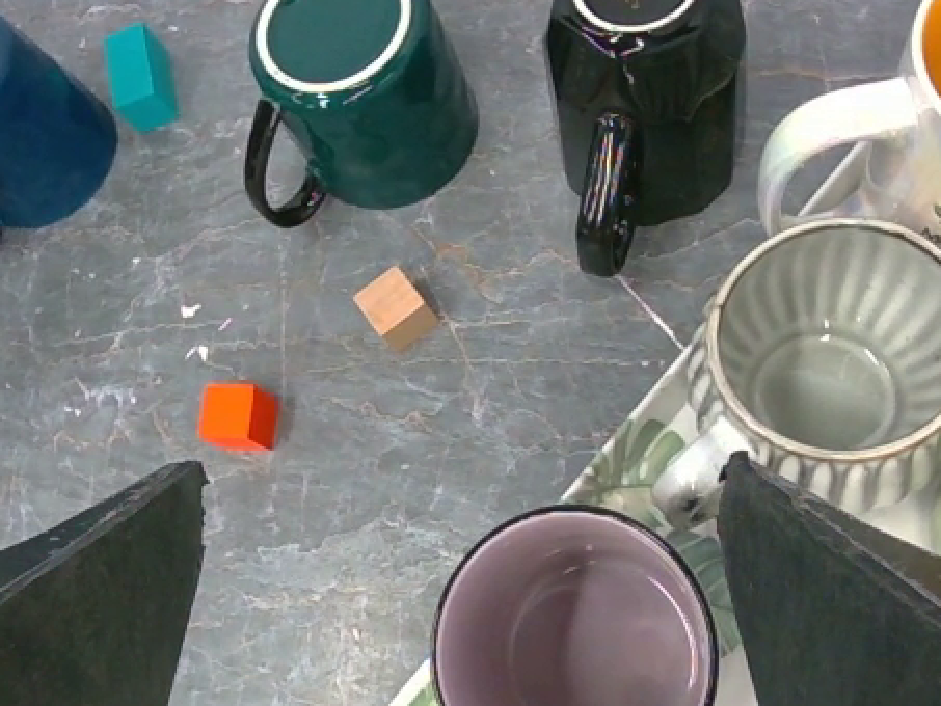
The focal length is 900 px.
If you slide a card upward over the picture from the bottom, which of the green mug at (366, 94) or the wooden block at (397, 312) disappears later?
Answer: the green mug
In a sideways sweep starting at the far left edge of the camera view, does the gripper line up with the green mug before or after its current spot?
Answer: before
